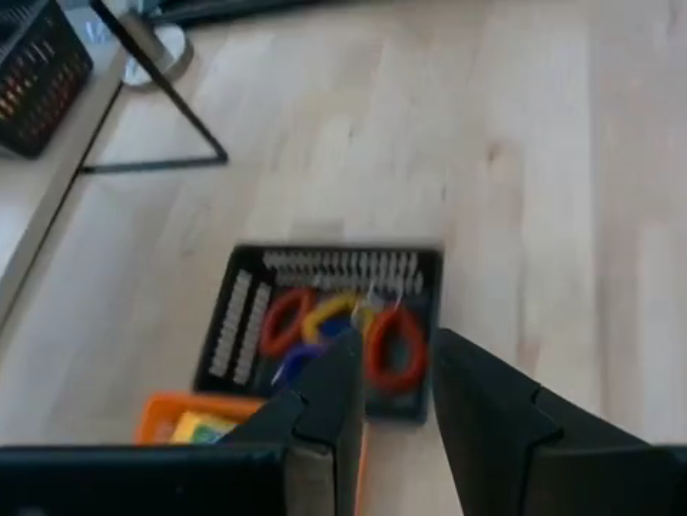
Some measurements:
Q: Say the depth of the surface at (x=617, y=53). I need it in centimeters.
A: Approx. 38.0 cm
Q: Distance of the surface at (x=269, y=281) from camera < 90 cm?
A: Yes
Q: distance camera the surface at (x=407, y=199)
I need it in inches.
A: Approx. 15.0 in
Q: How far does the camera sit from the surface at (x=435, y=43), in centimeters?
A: Approx. 45.2 cm
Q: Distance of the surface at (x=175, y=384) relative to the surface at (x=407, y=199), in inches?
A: Approx. 9.5 in
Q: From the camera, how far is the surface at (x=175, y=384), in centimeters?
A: Approx. 37.4 cm
